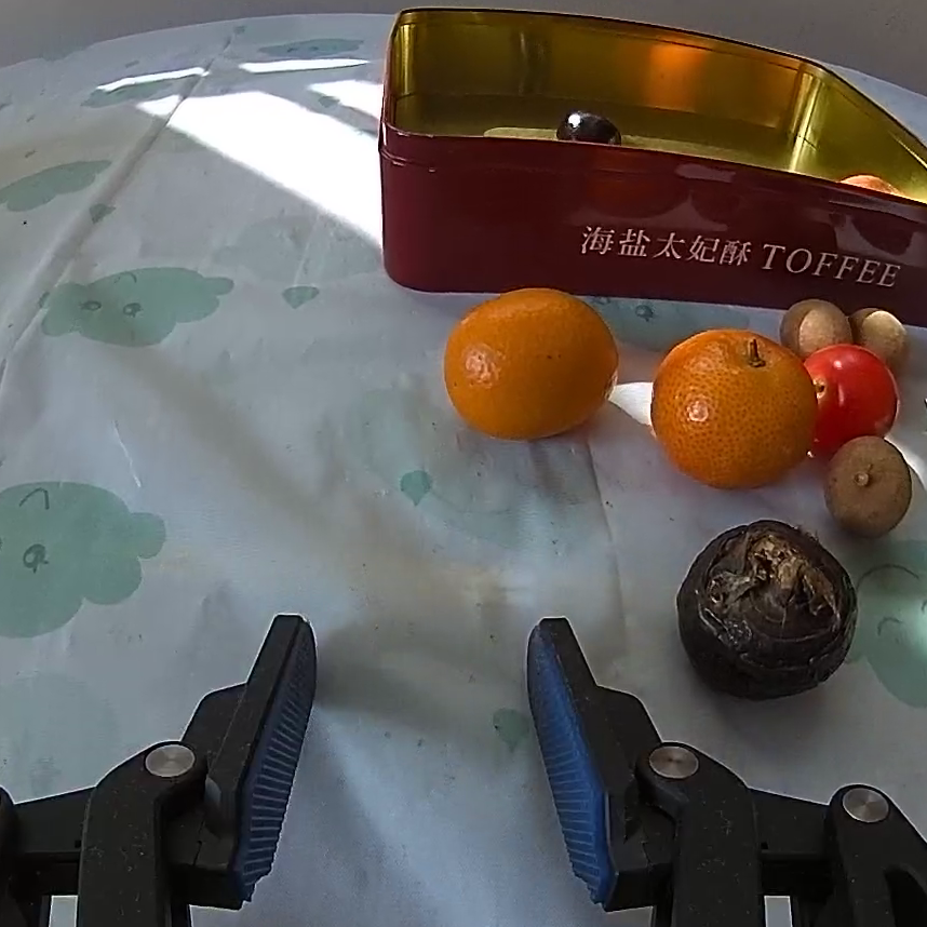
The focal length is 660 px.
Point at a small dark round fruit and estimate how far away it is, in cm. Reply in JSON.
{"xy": [765, 600], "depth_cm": 11.1}
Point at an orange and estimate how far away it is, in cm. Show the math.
Location: (531, 361)
Endpoints: (444, 364), (616, 364)
Span in pixels = 616 - 444 = 172 px
Physical span ≈ 4.0 cm
Depth = focal length · physical span / span in pixels = 660 · 4.0 / 172 = 15.3 cm
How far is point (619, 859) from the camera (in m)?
0.064
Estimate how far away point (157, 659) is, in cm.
12.5
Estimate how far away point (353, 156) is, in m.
0.264
